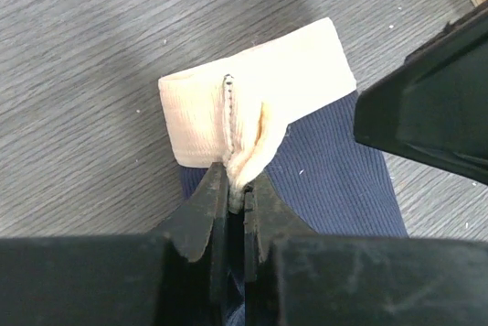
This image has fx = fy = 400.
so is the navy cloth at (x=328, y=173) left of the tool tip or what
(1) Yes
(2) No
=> 2
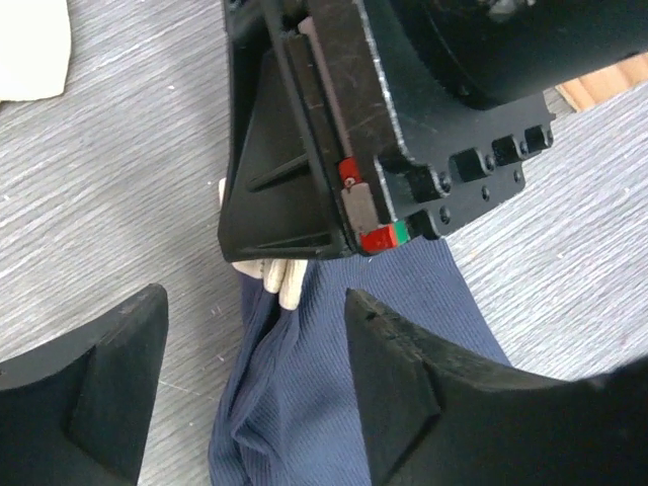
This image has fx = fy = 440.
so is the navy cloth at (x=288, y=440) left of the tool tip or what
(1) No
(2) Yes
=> 1
